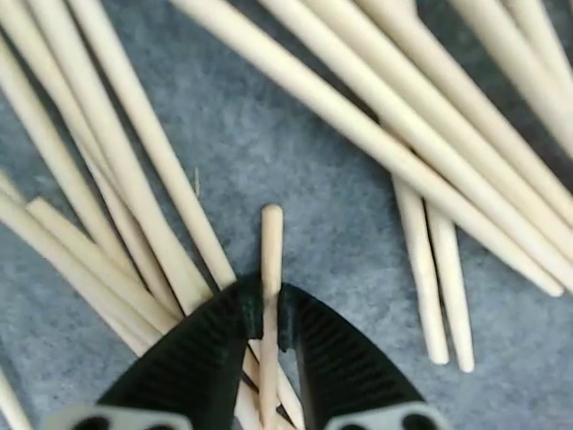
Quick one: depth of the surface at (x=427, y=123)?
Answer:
9.6 cm
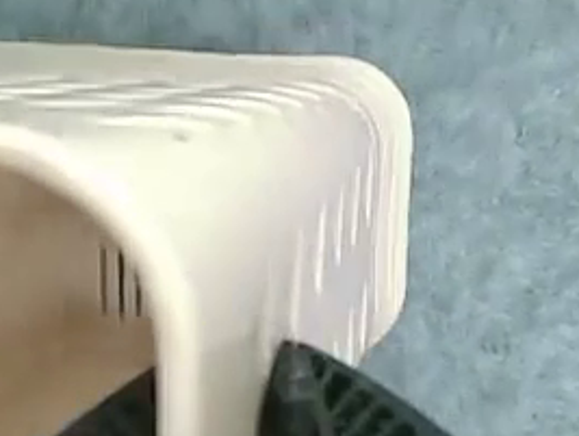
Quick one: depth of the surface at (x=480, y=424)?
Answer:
26.8 cm
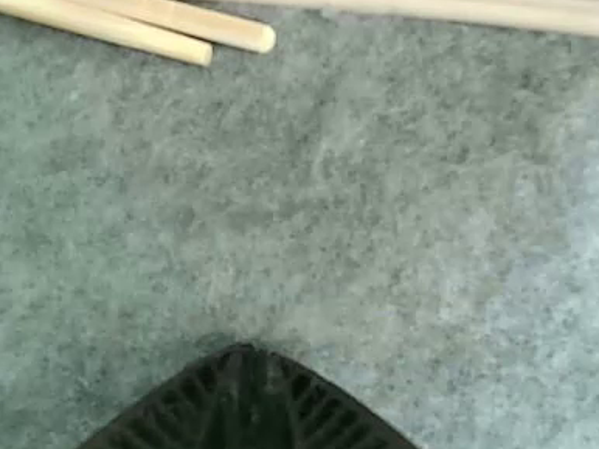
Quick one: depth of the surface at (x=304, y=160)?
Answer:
13.4 cm
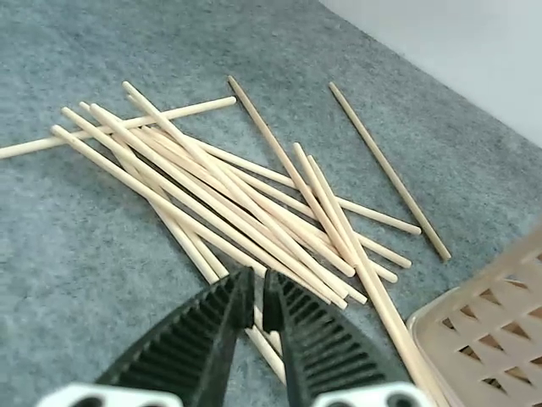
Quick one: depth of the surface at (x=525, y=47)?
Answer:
38.6 cm
